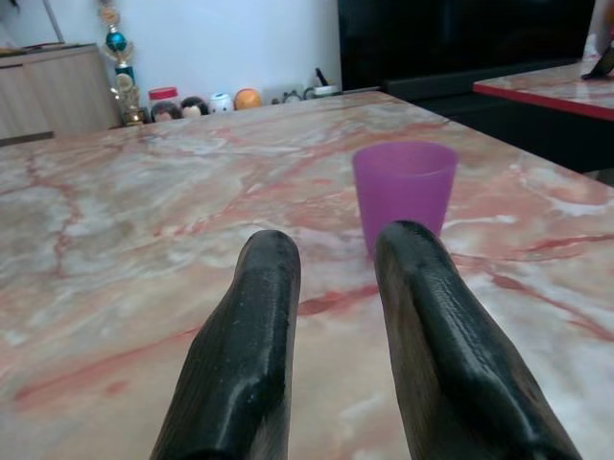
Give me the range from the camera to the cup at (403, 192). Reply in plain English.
The distance from the camera to the cup at (403, 192) is 0.241 m.
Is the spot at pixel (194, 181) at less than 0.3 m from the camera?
No
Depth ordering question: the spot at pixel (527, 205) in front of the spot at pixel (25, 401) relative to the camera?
No
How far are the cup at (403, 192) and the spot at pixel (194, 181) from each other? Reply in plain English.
The estimated distance from the spot at pixel (194, 181) to the cup at (403, 192) is 0.332 m.
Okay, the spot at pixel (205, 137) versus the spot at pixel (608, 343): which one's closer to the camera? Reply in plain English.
In the depth comparison of the spot at pixel (205, 137) and the spot at pixel (608, 343), the closer one is the spot at pixel (608, 343).
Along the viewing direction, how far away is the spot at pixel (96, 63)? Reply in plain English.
The estimated depth of the spot at pixel (96, 63) from the camera is 1.254 m.
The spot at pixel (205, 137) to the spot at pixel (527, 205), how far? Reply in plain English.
As the crow flies, the spot at pixel (205, 137) to the spot at pixel (527, 205) is 0.533 m.
